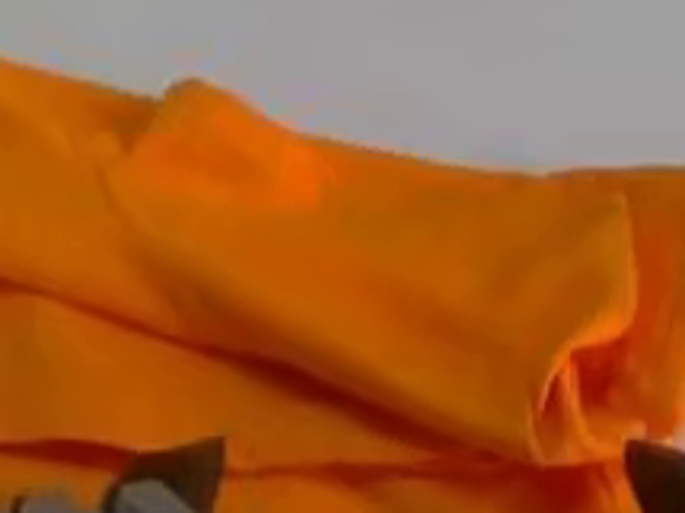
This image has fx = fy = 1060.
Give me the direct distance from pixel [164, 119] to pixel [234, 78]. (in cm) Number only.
5.6

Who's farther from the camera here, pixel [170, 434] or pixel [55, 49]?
pixel [55, 49]

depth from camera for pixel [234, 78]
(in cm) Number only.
37.3

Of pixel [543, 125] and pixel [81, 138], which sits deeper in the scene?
pixel [543, 125]

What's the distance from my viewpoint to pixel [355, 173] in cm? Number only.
33.5

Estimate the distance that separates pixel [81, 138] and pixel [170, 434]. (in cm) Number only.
10.2

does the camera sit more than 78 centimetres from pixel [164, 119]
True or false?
false

